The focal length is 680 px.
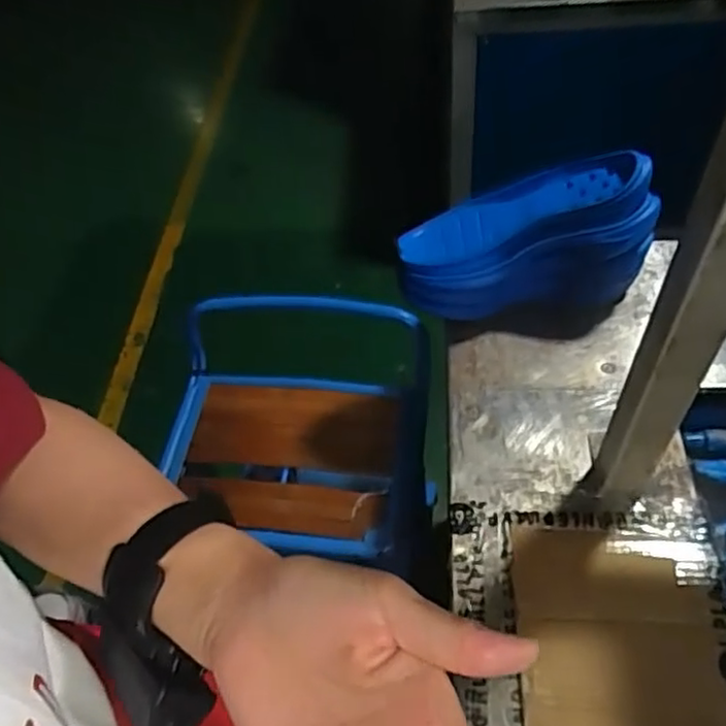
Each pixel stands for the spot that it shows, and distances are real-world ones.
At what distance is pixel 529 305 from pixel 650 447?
276 millimetres

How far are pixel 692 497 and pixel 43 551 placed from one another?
568mm

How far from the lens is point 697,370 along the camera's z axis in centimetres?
49.5

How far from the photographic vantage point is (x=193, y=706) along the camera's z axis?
308 millimetres

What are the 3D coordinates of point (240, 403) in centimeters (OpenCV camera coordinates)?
(-19.0, 6.3, 105.0)

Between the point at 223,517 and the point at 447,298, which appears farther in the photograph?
the point at 447,298

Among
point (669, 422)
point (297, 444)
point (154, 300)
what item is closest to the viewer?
point (669, 422)

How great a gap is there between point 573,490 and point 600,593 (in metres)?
0.102

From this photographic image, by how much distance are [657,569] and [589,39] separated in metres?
1.158

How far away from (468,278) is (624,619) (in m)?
0.370

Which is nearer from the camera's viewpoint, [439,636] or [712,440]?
[439,636]

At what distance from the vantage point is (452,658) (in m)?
0.237

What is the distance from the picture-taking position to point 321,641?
248mm

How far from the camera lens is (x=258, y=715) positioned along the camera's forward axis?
0.836ft

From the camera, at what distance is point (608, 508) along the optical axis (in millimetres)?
646

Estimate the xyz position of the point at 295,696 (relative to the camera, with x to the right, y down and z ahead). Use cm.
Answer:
(-2.5, 12.3, 24.9)

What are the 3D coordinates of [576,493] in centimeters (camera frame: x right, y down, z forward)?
(20.8, 12.7, 65.7)

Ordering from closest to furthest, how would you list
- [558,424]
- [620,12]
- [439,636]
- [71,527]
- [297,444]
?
[439,636]
[71,527]
[558,424]
[297,444]
[620,12]

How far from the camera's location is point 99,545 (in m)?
0.314

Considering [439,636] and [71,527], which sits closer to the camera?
[439,636]

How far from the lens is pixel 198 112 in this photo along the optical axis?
240.2cm

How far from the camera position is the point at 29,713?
0.755ft

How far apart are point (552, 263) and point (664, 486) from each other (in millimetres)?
256
